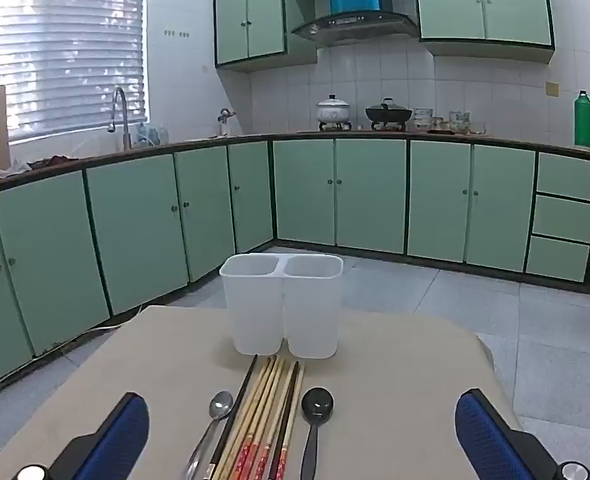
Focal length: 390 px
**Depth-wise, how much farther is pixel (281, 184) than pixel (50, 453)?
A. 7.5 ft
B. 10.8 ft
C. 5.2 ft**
A

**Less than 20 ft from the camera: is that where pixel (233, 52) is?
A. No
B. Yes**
B

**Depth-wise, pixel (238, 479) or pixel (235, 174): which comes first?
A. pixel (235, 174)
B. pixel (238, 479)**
B

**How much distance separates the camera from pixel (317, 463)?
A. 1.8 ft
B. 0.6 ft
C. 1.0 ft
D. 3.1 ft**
C

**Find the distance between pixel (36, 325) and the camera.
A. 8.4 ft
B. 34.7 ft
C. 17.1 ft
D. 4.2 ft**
D

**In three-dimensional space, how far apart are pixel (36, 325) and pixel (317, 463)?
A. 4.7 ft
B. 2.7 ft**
A

